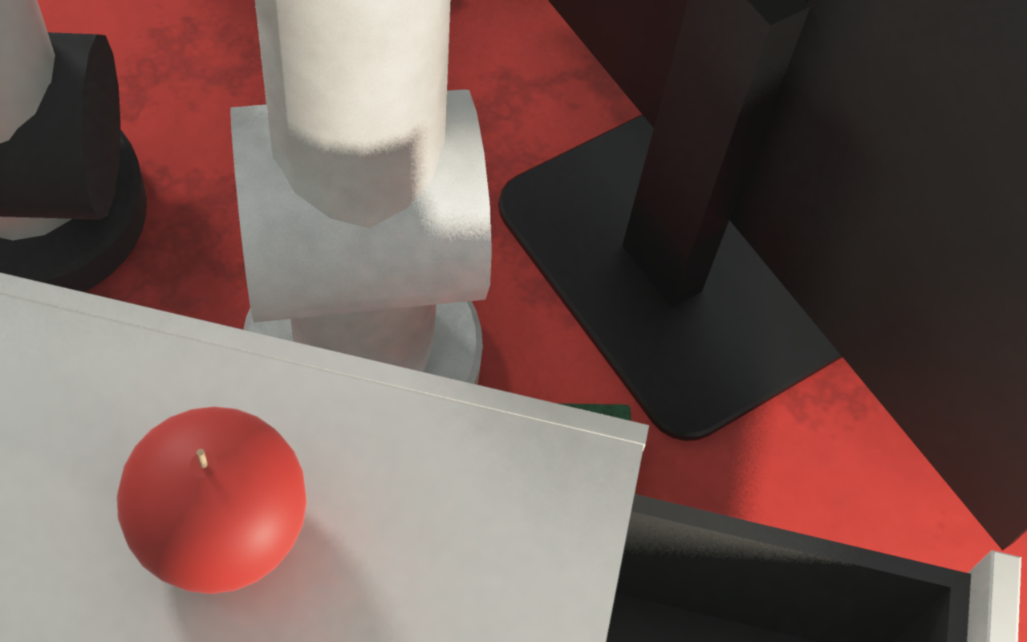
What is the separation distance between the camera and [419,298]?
28.51 inches

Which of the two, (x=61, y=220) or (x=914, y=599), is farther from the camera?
(x=61, y=220)

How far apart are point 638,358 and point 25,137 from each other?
15.12 inches

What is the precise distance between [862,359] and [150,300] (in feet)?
1.43

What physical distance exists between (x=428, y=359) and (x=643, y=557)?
10.35 inches

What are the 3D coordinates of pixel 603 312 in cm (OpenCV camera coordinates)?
(5.7, -0.5, 91.1)

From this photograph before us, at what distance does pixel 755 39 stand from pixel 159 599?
0.39 metres

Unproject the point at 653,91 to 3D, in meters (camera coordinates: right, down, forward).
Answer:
(0.084, -0.139, 0.864)

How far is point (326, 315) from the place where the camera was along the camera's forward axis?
0.76 meters

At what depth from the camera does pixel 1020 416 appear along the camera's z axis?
0.70 m

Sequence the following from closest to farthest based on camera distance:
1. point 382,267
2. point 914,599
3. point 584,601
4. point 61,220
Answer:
point 584,601 < point 914,599 < point 382,267 < point 61,220

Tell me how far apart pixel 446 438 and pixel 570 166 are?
43.4 centimetres

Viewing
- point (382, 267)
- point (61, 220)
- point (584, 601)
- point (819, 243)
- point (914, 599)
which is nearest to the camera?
point (584, 601)

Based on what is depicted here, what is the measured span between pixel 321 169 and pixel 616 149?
0.36 m

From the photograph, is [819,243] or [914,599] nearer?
[914,599]

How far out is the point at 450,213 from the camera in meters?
0.69

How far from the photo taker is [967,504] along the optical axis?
773 millimetres

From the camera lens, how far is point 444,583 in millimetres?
535

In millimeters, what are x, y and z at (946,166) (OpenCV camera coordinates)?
(199, -71, 660)

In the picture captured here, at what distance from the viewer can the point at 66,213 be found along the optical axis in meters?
0.83

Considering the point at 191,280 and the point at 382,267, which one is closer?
the point at 382,267

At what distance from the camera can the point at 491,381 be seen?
0.89 metres

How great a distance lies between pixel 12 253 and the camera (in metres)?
0.87
